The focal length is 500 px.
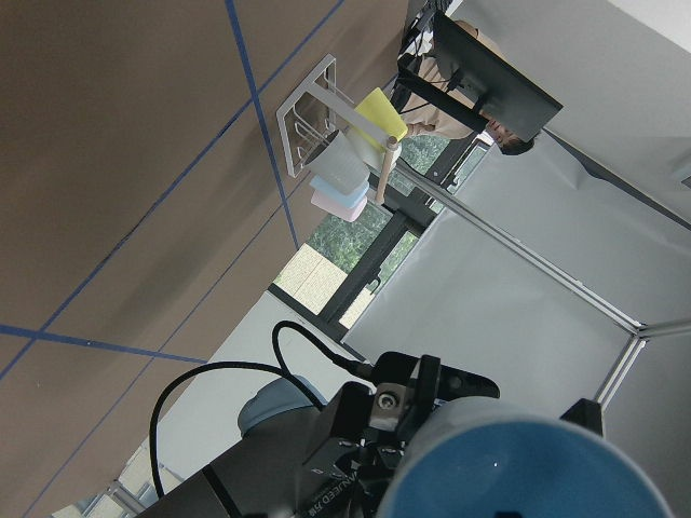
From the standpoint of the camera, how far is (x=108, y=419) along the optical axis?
0.96 m

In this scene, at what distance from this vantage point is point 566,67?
8.256 feet

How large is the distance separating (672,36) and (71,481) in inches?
100.38

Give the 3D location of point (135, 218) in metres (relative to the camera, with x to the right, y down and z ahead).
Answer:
(-0.252, -0.052, 0.601)

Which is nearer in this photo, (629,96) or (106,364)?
(106,364)

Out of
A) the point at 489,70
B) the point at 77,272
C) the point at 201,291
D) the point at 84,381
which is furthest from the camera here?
the point at 489,70

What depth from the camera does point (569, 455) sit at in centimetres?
20.9

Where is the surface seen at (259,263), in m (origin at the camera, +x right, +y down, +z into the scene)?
(-0.202, 0.004, 1.178)

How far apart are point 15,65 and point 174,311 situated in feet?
1.97

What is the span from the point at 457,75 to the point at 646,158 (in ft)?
6.42

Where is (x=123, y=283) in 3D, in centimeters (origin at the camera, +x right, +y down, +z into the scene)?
(-29.9, 2.9, 67.5)

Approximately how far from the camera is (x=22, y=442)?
71.3 centimetres

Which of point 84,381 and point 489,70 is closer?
point 84,381

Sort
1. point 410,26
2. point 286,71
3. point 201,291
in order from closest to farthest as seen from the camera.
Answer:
point 286,71 → point 201,291 → point 410,26

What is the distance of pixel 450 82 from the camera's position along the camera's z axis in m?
1.29

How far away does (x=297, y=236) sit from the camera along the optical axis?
51.79 inches

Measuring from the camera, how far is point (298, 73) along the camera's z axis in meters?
0.73

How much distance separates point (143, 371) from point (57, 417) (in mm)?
207

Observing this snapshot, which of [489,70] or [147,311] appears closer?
[147,311]

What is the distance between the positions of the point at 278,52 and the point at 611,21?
82.33 inches

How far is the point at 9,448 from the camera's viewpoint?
0.69 m

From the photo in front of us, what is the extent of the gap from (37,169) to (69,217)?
0.265 feet

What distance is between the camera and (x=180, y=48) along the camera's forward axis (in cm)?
48.1
